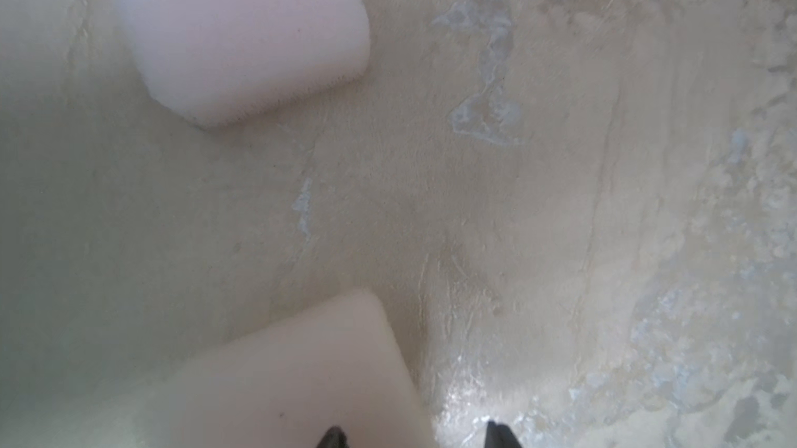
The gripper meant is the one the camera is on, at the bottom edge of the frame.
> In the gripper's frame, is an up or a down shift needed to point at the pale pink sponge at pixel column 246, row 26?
up
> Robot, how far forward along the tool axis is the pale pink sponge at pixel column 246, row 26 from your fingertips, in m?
0.052 meters
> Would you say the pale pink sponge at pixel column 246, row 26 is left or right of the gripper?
left
